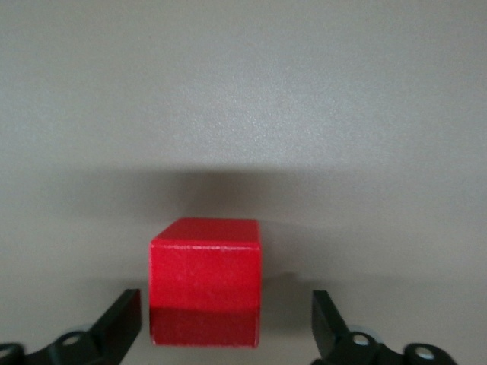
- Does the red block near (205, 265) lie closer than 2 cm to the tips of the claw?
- No
